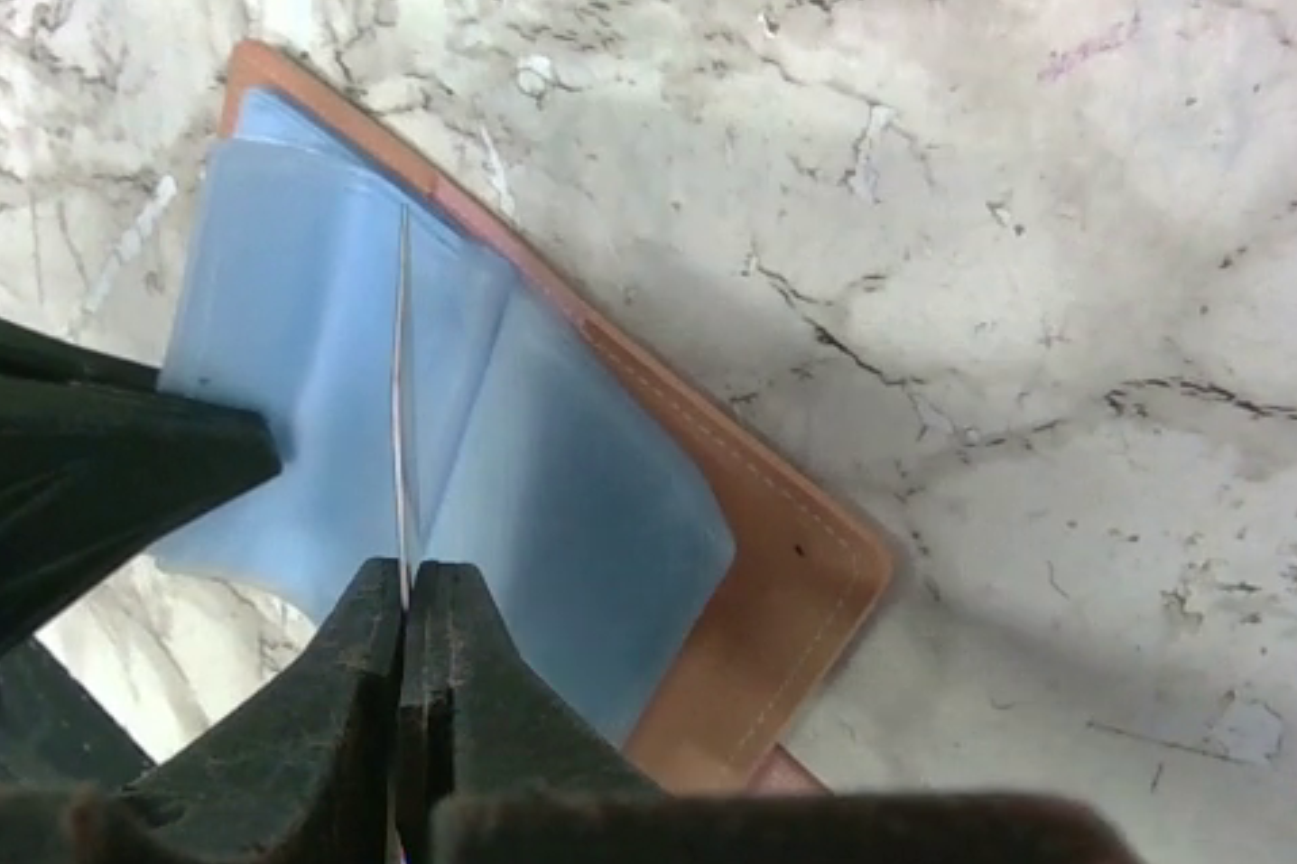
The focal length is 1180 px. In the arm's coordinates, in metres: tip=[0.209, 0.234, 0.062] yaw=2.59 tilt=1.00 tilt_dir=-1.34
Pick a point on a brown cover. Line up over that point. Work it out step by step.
Brown cover: pixel (805, 580)
Where the gripper would land: (657, 507)
Offset right in the image: about 0.025 m
Offset up in the image: about -0.006 m
Image right, in the arm's axes = (cos(yaw), sin(yaw)) = (cos(2.59), sin(2.59)) = (-0.852, 0.524)
Image up, in the arm's axes = (-sin(yaw), cos(yaw)) = (-0.524, -0.852)
Move = offset right * image right + offset up * image up = 0.025 * (-0.852, 0.524) + (-0.006) * (-0.524, -0.852) = (-0.018, 0.018) m
Goal = tip + move = (0.209, 0.234) + (-0.018, 0.018) = (0.191, 0.252) m
Distance to move = sqrt((-0.018)^2 + 0.018^2) = 0.025 m
Lined up to begin with (within 0.02 m)? 0.025 >= 0.02, so no
